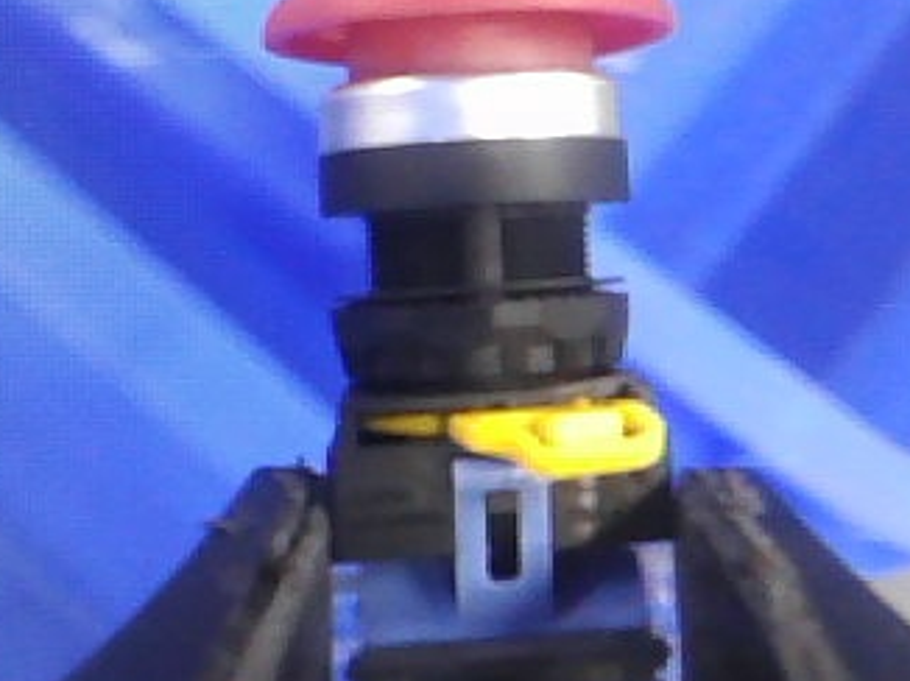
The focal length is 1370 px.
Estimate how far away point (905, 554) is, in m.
0.207
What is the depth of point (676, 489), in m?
0.112
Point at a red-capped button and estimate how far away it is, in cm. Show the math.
Position in the image: (428, 18)
Edge pixels: (265, 26), (669, 5)
Size in the image = √((669 − 265)² + (26 − 5)²) = 405 px
Real size ≈ 3.3 cm
Depth = focal length × real size ÷ size in the image = 1370 × 3.3 ÷ 405 = 11.2 cm
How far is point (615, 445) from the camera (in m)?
0.109
